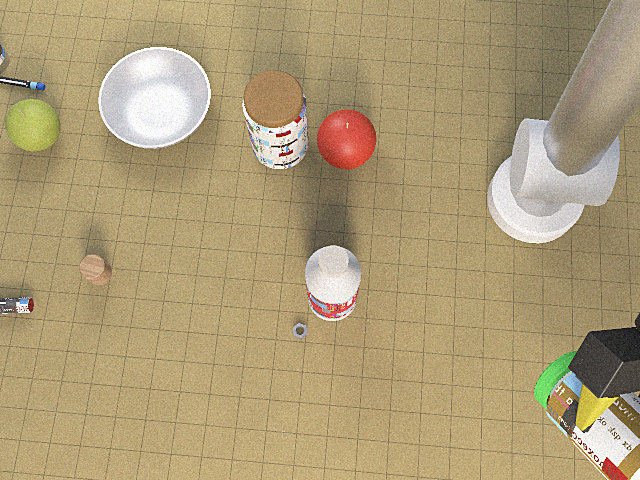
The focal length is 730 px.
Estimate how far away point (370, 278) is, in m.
0.880
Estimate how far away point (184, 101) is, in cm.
94.8
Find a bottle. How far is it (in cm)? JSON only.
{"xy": [332, 282], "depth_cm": 73.4}
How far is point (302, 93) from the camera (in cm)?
81.0
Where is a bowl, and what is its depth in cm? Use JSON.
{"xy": [154, 97], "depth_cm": 95.0}
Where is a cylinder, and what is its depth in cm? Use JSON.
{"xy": [95, 269], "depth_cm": 85.1}
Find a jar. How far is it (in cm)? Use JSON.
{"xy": [276, 119], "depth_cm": 79.9}
